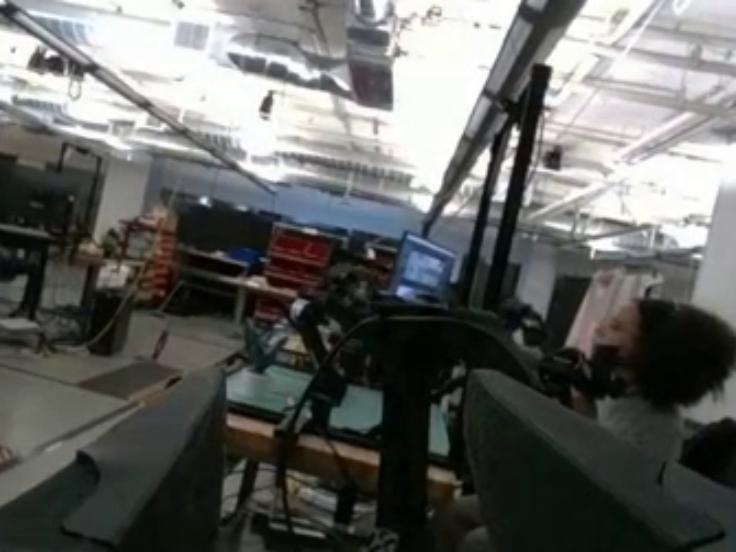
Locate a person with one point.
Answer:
(651, 374)

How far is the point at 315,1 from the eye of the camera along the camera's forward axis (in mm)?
4633

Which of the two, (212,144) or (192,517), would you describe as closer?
(192,517)

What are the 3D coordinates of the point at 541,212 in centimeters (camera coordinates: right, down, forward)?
(129.8, -48.5, 557.1)

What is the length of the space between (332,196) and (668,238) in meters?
2.504

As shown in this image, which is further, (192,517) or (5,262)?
(5,262)

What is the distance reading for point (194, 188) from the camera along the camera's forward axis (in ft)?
18.746

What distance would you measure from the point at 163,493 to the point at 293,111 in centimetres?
570.2

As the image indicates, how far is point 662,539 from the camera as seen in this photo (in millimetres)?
63

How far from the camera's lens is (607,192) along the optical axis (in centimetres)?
548.6

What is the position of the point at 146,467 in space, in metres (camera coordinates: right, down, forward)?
(-0.023, 0.019, 0.070)

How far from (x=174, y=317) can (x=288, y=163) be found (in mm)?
1646

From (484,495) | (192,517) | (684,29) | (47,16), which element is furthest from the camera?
(47,16)

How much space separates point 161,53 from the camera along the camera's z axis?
535.9 cm

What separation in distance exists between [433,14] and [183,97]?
225.4 cm

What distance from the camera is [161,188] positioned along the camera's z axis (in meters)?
5.681

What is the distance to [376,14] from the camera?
13.633 ft

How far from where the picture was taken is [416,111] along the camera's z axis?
559.2 cm
